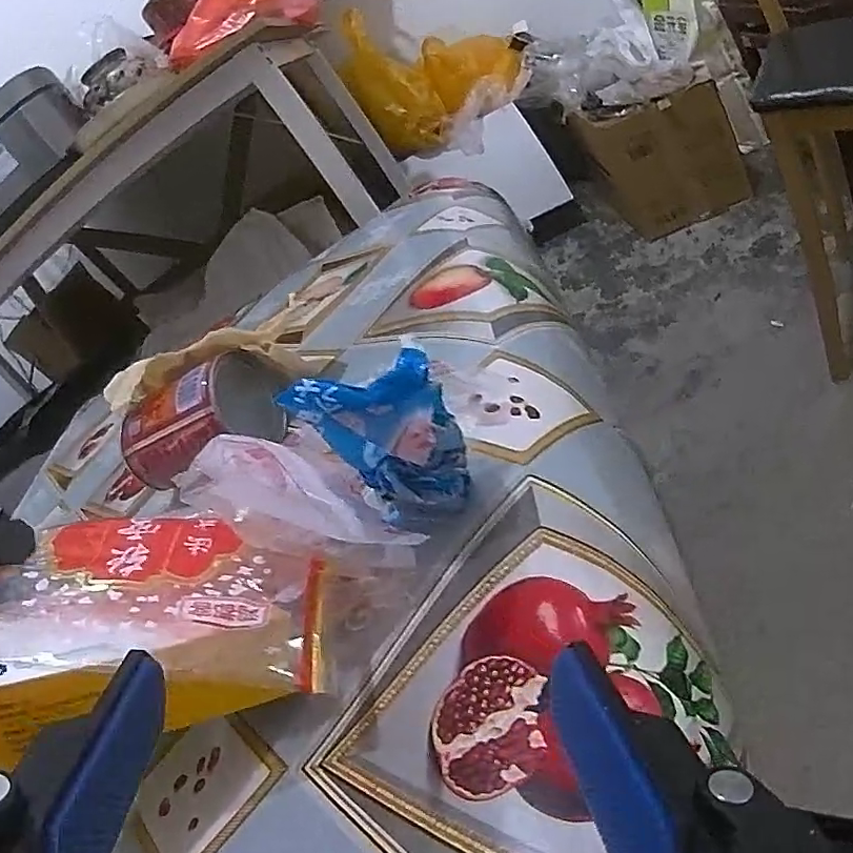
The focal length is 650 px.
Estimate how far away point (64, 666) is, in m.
0.18
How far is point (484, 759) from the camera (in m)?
0.16
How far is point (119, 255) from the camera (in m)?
1.89
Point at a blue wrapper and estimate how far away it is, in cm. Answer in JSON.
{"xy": [390, 430], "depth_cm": 20.8}
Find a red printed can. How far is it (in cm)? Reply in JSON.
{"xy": [227, 391], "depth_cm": 35.7}
